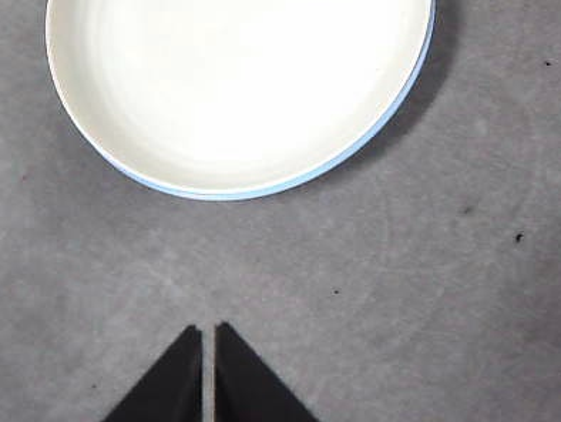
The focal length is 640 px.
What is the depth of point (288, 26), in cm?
34.7
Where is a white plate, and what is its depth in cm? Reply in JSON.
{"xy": [237, 14], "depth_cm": 35.9}
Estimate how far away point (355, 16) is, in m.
0.34
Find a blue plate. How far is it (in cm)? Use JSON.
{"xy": [365, 137], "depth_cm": 29.9}
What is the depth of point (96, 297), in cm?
34.5
